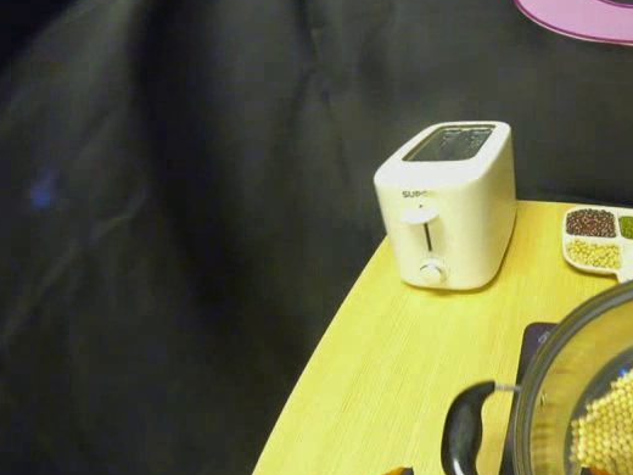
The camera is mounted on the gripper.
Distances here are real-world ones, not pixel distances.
How far off is pixel <390, 102> from pixel <550, 88>? Reply in plain English.
Approximately 0.250 meters.

Am I right that pixel <485, 417> is closer to the camera than the white toaster @ <447, 205>, or not?
Yes.

Which object lies further away from the lens, pixel <616, 152> or pixel <390, 102>? Reply in plain English.
The farther one is pixel <390, 102>.

